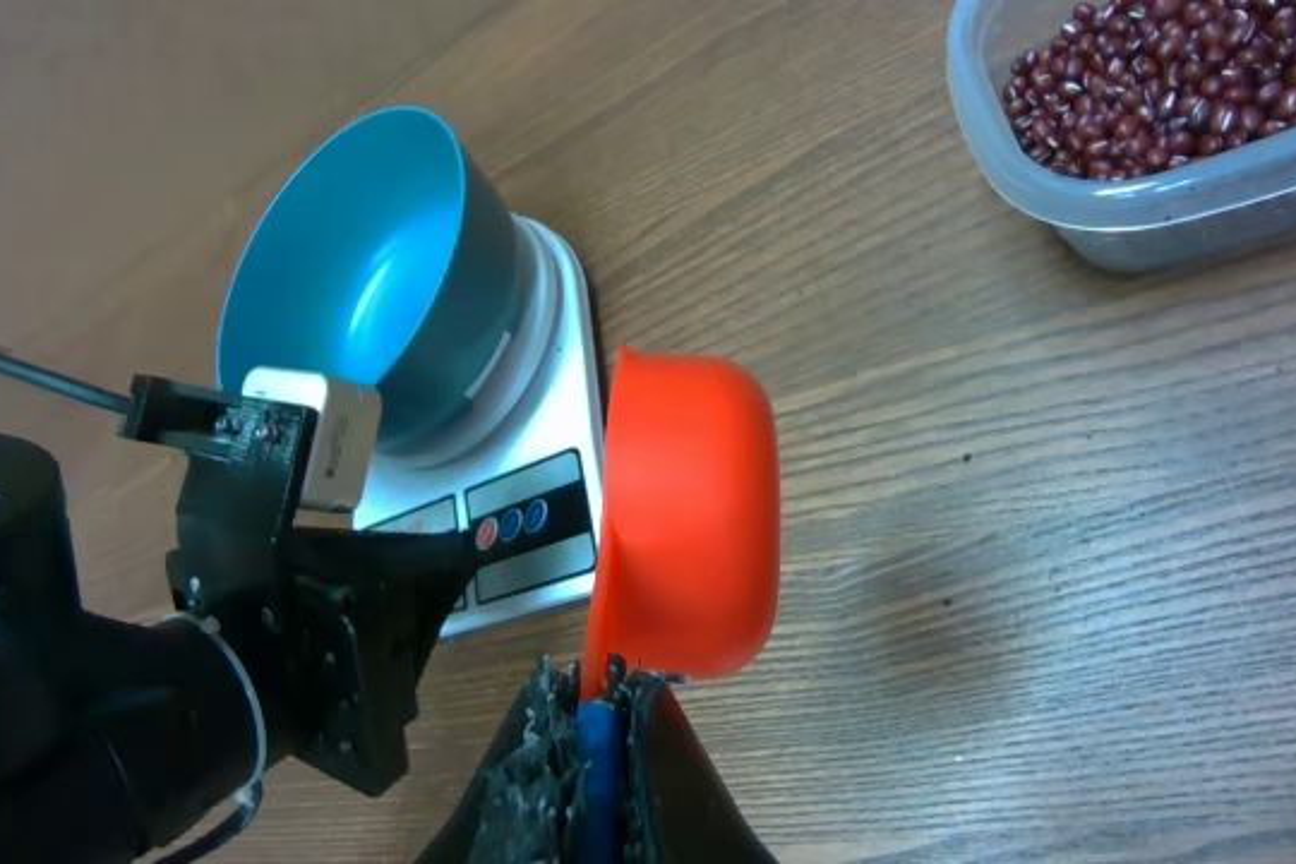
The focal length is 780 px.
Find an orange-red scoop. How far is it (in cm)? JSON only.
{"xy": [682, 608], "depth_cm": 12.3}
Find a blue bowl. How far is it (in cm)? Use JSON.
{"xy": [373, 301], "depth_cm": 42.8}
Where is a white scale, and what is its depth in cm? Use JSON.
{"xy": [500, 471], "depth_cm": 36.7}
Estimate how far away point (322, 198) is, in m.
0.406
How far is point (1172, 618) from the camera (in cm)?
22.9
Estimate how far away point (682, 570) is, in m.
0.122
